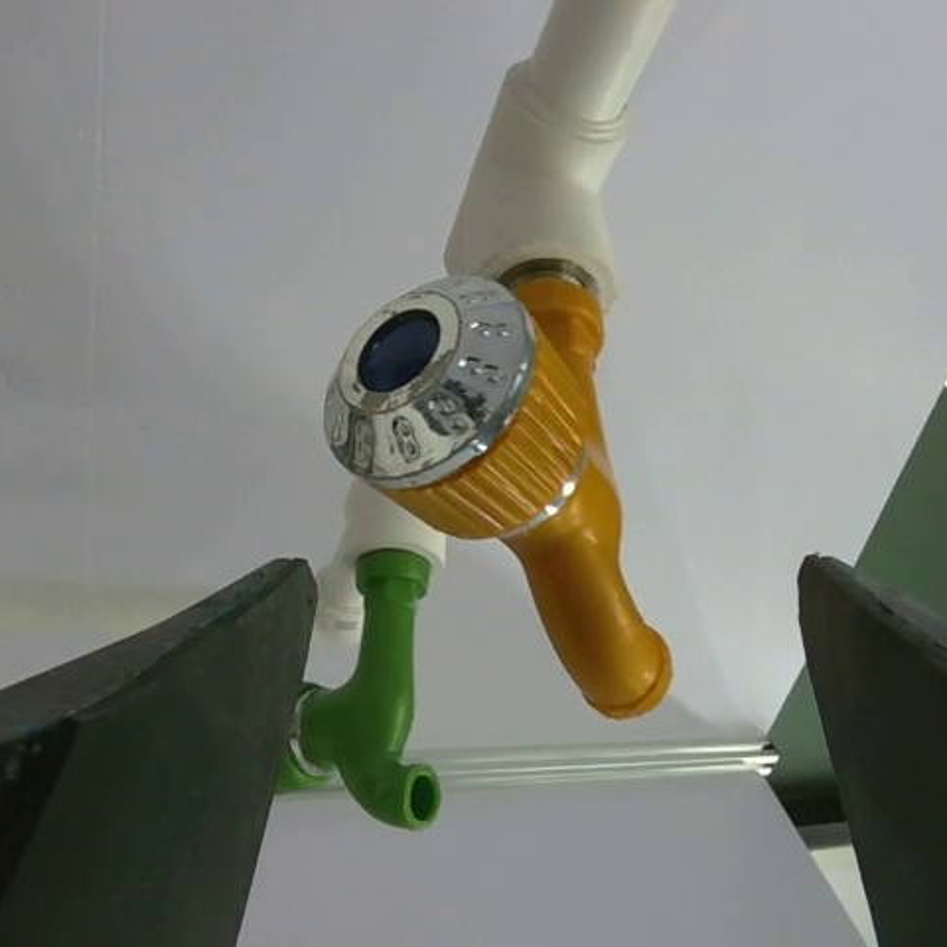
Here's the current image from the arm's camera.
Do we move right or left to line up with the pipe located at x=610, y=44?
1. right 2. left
1
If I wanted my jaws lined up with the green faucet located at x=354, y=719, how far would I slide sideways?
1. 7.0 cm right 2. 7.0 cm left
2
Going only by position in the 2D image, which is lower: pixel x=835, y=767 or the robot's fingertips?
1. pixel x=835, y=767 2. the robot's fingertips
1
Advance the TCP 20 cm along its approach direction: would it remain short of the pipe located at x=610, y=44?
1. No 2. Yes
1
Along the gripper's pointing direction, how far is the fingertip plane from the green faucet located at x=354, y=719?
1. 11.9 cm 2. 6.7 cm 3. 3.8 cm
3
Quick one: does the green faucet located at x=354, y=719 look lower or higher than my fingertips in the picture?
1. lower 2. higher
1
